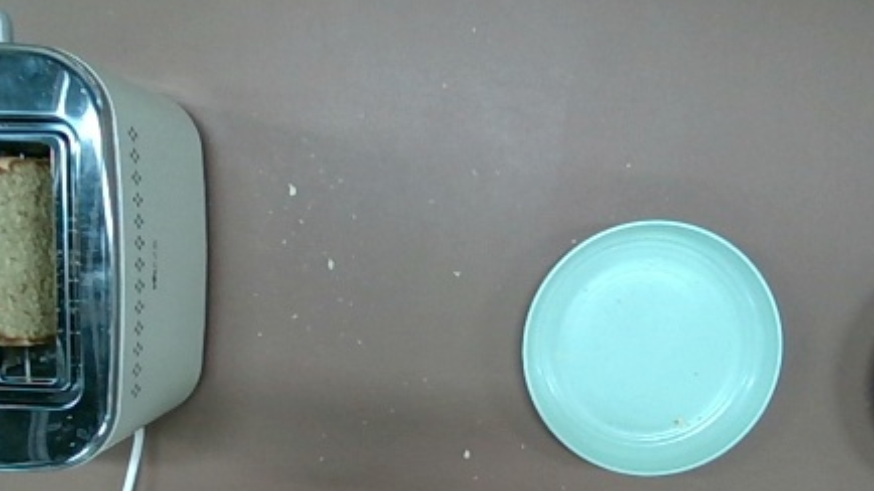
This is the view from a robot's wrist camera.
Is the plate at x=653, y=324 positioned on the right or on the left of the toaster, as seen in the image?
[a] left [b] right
b
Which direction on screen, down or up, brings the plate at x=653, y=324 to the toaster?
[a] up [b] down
b
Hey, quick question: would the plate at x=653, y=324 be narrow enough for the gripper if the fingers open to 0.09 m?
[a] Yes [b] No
b
